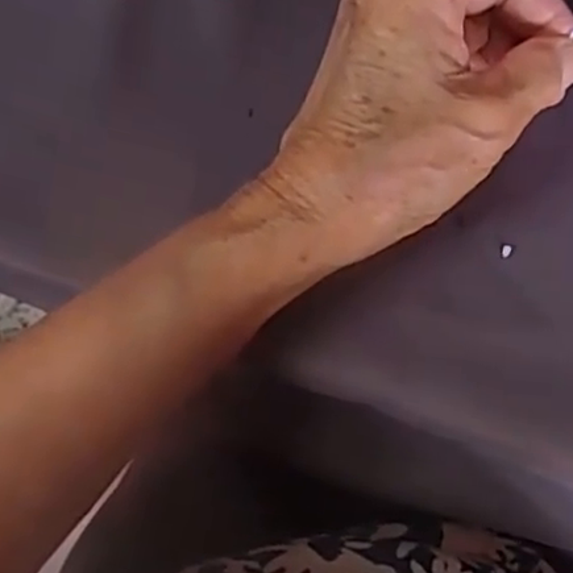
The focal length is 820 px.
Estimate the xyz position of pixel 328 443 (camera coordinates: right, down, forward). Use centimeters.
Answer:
(2.0, 7.1, 37.2)

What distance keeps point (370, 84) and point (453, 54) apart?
0.096 ft

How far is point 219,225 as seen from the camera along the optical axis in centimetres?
24.7

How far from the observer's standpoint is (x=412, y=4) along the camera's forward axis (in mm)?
231

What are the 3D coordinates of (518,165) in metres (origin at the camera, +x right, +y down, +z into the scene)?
(0.087, -0.046, 0.298)

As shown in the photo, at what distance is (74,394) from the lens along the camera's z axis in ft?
0.815

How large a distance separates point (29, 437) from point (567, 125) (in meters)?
0.214

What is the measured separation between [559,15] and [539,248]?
0.082 meters

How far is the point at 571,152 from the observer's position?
29.7 cm

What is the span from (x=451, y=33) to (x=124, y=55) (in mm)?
127

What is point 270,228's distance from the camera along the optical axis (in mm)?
240

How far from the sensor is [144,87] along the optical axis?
303mm

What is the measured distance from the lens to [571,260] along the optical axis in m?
0.288

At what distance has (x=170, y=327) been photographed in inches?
9.63

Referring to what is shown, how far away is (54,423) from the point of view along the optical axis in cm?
25.0

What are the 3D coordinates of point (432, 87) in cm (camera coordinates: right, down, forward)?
(4.3, -5.8, 23.4)

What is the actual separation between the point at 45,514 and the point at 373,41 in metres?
0.176
